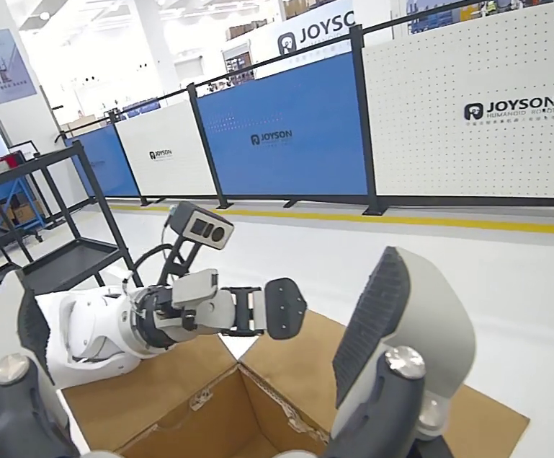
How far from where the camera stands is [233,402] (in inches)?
19.71

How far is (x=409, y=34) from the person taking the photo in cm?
203.4

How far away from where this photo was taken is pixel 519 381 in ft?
4.15

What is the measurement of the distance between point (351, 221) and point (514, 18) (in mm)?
1346

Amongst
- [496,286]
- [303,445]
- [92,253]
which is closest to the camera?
[303,445]

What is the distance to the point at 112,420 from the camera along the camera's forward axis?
1.371ft

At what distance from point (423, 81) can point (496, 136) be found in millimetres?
470

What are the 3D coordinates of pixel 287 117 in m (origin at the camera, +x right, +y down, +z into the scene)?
(0.062, -0.760, 2.534)

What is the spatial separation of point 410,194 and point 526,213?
2.000 ft

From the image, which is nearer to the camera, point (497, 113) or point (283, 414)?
point (283, 414)

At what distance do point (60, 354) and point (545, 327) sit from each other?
166.4cm

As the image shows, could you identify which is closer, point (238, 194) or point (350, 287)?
point (350, 287)

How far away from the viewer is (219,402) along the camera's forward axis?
48.1cm

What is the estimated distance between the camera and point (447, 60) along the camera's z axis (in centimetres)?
193.9

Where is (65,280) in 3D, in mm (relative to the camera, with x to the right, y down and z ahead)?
(-607, 160, 920)

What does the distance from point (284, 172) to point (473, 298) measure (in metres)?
1.56

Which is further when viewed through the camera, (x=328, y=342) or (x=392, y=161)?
(x=392, y=161)

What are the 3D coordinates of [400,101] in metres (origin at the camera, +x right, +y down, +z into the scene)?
(0.703, -0.714, 2.149)

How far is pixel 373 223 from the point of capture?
2.41m

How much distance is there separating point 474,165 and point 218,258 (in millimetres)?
1636

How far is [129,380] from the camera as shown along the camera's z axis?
1.560 ft

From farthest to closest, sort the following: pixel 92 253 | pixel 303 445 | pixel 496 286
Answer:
1. pixel 496 286
2. pixel 92 253
3. pixel 303 445

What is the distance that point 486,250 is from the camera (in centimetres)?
192.8
